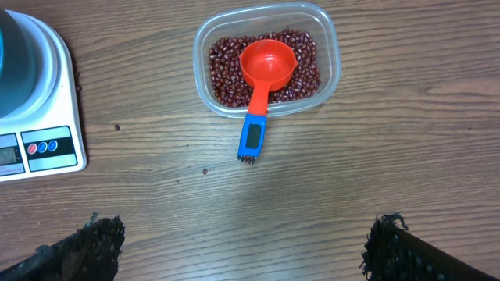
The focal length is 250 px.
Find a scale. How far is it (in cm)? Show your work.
Position in the image: (42, 151)
Edges: (43, 23), (43, 175)
Span in pixels = 175 - 23 = 152 px
Real span ≈ 20.3 cm
Depth = focal length × real span / span in pixels = 250 × 20.3 / 152 = 33.4 cm
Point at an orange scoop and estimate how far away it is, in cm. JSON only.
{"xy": [268, 61], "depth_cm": 31.4}
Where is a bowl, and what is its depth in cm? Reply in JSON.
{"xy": [252, 20], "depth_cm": 28.9}
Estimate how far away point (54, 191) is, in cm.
35.7
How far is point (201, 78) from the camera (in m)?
0.281
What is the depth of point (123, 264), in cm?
35.4
